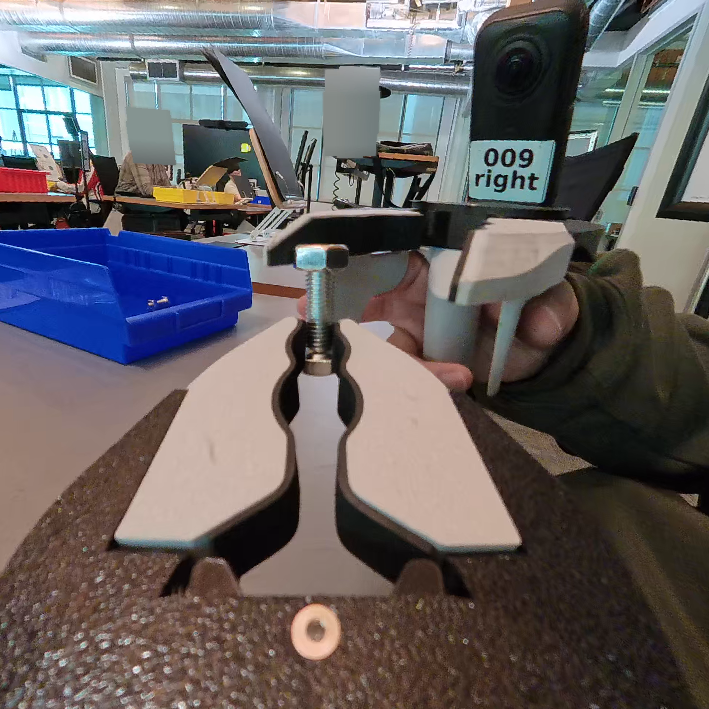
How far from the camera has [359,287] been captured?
0.184 metres

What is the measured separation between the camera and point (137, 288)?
61.2cm

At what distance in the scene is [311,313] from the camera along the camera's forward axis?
12.9 cm

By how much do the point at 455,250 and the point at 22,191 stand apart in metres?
2.433

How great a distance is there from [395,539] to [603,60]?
19.367 feet

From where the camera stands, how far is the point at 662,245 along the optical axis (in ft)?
11.407

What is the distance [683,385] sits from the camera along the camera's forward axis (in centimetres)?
25.3

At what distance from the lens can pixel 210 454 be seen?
0.075 metres

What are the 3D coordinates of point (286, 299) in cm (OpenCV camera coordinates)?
(-13.0, -9.9, 72.0)

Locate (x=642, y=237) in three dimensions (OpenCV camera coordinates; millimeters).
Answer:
(2294, -945, 3509)

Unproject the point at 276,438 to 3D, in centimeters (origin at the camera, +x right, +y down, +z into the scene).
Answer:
(-1.7, 1.7, 8.0)

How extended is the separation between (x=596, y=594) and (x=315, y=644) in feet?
0.131

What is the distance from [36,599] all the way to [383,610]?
4.8 cm

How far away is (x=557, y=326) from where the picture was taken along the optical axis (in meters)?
0.175

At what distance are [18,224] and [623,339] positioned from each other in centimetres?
242.5

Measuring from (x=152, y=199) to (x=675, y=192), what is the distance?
3309 millimetres

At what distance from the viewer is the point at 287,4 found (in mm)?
4794

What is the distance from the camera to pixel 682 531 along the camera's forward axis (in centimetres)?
20.5
